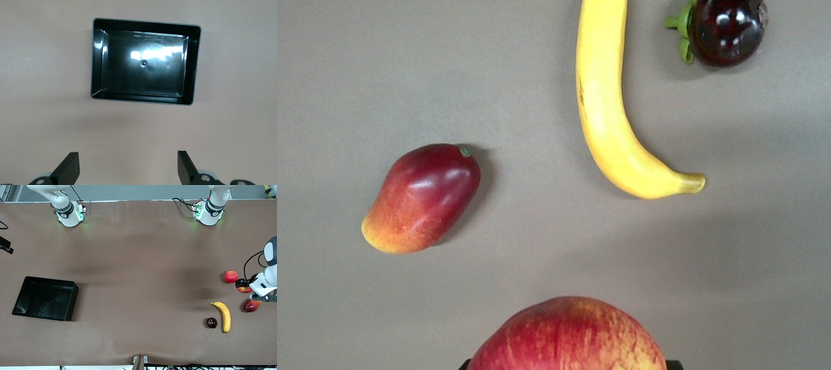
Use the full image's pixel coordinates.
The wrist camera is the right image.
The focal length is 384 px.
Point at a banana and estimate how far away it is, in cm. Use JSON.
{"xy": [613, 109], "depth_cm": 30.0}
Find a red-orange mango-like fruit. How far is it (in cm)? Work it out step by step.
Location: (422, 197)
Opposite edges: (387, 176), (453, 222)
Size in the image = √((453 - 387)² + (222 - 176)²) = 80 px
True size ≈ 6.4 cm
Depth = focal length · true size / size in the image = 384 · 6.4 / 80 = 30.7 cm
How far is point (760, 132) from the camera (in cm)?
33.3
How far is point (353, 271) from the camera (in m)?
0.389
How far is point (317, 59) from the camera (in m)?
0.337
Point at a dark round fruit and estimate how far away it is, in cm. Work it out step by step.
Location: (727, 31)
Opposite edges: (690, 33), (763, 33)
Size in the image = 763 - 690 = 73 px
True size ≈ 5.2 cm
Depth = focal length · true size / size in the image = 384 · 5.2 / 73 = 27.4 cm
